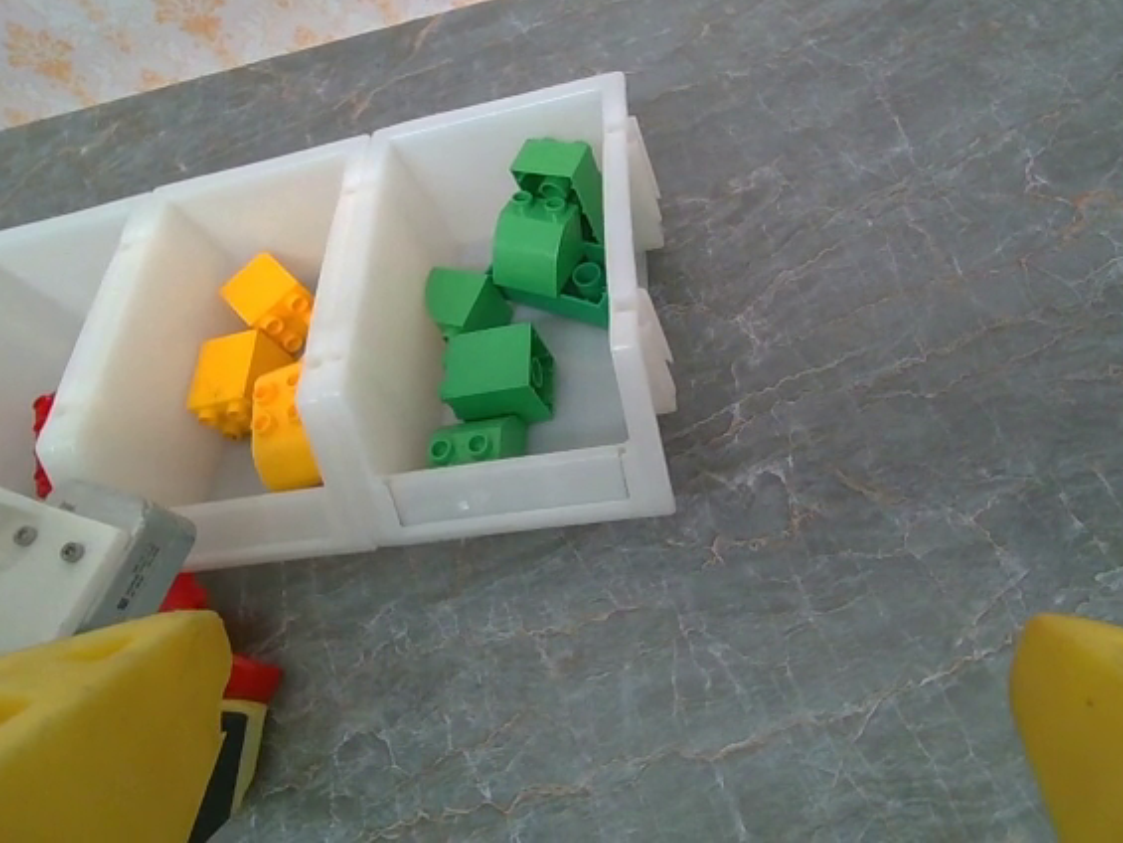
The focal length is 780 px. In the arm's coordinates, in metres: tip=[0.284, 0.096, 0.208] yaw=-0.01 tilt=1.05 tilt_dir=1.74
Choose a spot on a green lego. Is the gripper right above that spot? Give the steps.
Green lego: pixel (499, 370)
Spot straight below the gripper: (800, 780)
Error right in the image ≈ -0.099 m
Error up in the image ≈ 0.149 m
Image right, in the arm's axes = (cos(yaw), sin(yaw)) = (cos(-0.01), sin(-0.01)) = (1.000, -0.010)
Image up, in the arm's axes = (-sin(yaw), cos(yaw)) = (0.010, 1.000)
Move = error right × image right + error up × image up = -0.099 × (1.000, -0.010) + 0.149 × (0.010, 1.000) = (-0.098, 0.150) m
New position = tip + move = (0.284, 0.096) + (-0.098, 0.150) = (0.186, 0.246) m
Distance to move = √((-0.098)² + 0.150²) = 0.179 m
Lined up (within 0.02 m)? 0.179 ≥ 0.02, so no
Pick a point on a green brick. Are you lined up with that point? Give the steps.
Green brick: pixel (464, 301)
Spot straight below the gripper: (800, 780)
Error right in the image ≈ -0.121 m
Error up in the image ≈ 0.190 m
Image right, in the arm's axes = (cos(yaw), sin(yaw)) = (cos(-0.01), sin(-0.01)) = (1.000, -0.010)
Image up, in the arm's axes = (-sin(yaw), cos(yaw)) = (0.010, 1.000)
Move = error right × image right + error up × image up = -0.121 × (1.000, -0.010) + 0.190 × (0.010, 1.000) = (-0.119, 0.191) m
New position = tip + move = (0.284, 0.096) + (-0.119, 0.191) = (0.165, 0.287) m
Distance to move = √((-0.119)² + 0.191²) = 0.225 m
Lined up (within 0.02 m)? 0.225 ≥ 0.02, so no
